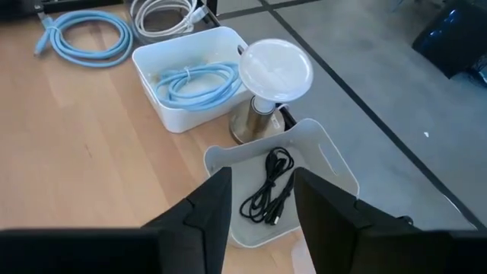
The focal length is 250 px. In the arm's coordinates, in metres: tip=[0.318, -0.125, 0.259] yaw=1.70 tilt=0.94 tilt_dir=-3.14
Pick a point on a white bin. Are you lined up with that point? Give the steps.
White bin: at (323, 153)
Going straight down, the gripper lands at: (215, 255)
Gap right in the image ≈ 0.158 m
Gap up in the image ≈ 0.144 m
Image right, in the arm's axes = (cos(yaw), sin(yaw)) = (cos(1.70), sin(1.70)) = (-0.129, 0.992)
Image up, in the arm's axes = (-sin(yaw), cos(yaw)) = (-0.992, -0.129)
Move = gap right × image right + gap up × image up = 0.158 × (-0.129, 0.992) + 0.144 × (-0.992, -0.129) = (-0.163, 0.138) m
New position = tip + move = (0.318, -0.125) + (-0.163, 0.138) = (0.155, 0.013) m
Distance to move = √((-0.163)² + 0.138²) = 0.214 m
Lined up (within 0.02 m)? 0.214 ≥ 0.02, so no
